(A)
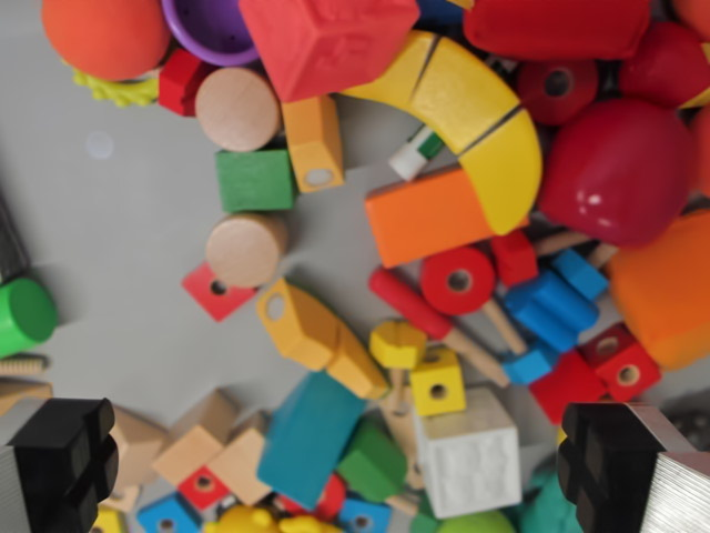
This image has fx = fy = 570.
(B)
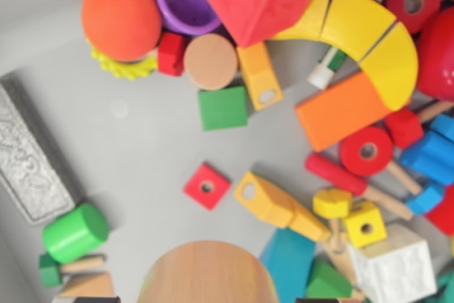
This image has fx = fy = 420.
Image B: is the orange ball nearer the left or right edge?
left
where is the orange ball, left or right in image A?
left
